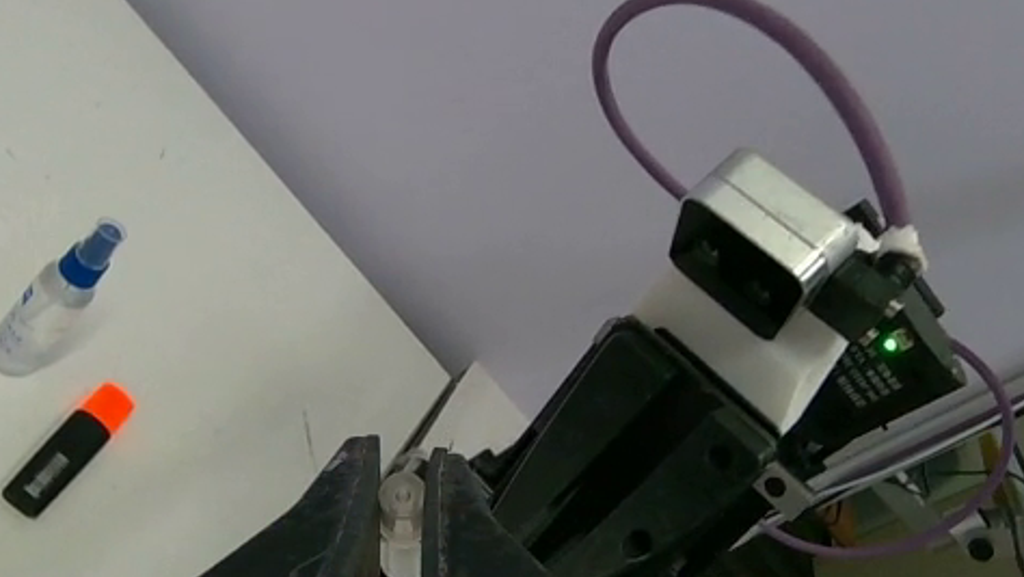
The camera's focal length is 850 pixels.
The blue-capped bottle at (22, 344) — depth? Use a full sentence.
The blue-capped bottle at (22, 344) lies at roughly 50 centimeters from the camera.
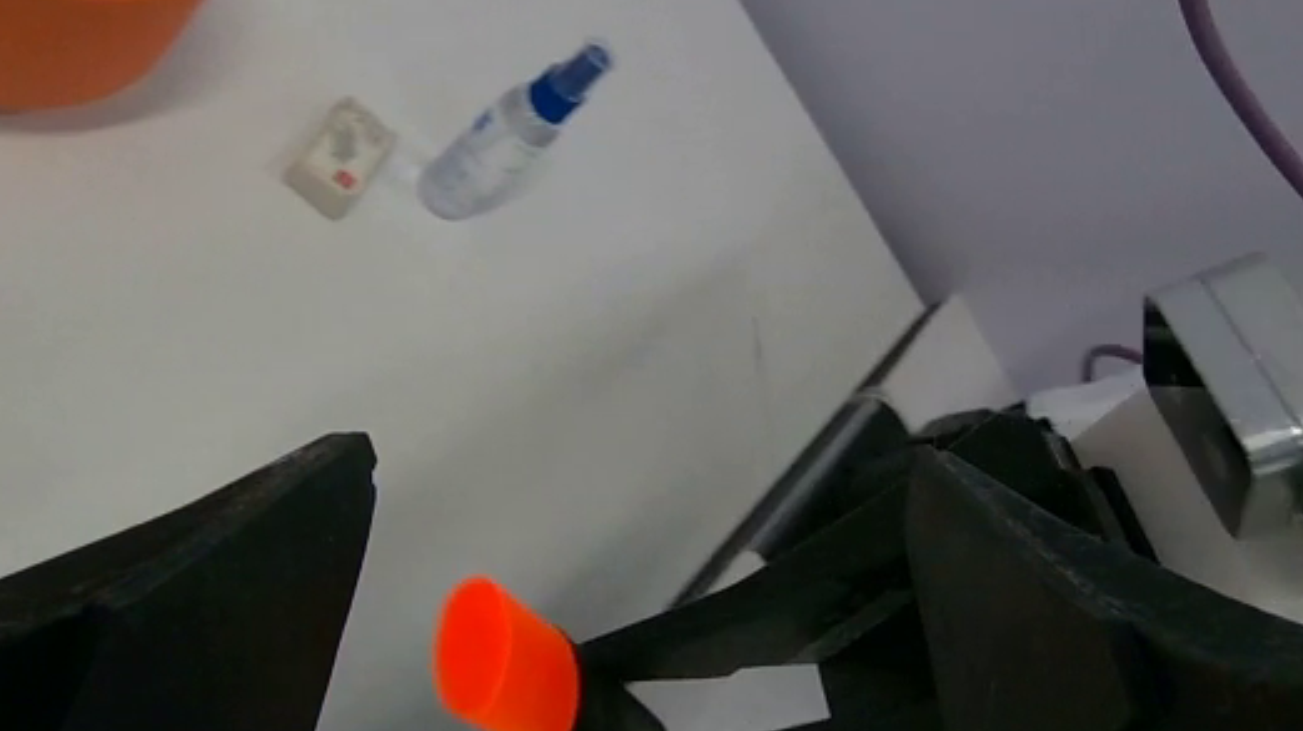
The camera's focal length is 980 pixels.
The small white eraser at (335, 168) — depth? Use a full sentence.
The small white eraser at (335, 168) lies at roughly 44 centimeters from the camera.
